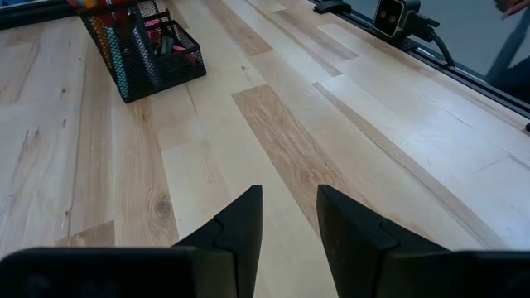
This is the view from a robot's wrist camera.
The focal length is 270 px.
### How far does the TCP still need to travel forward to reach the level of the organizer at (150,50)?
225 mm ahead.

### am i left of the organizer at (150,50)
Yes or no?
No.

